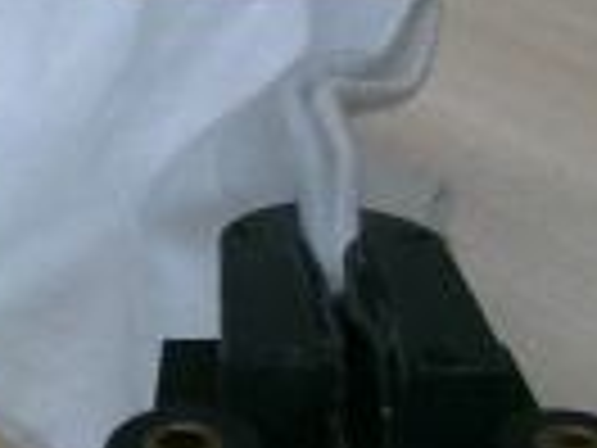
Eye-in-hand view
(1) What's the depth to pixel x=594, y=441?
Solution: about 2.9 inches
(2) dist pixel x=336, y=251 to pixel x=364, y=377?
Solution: about 0.7 inches
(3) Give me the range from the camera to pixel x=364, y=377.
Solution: about 3.4 inches
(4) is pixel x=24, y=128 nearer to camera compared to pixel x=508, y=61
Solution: yep
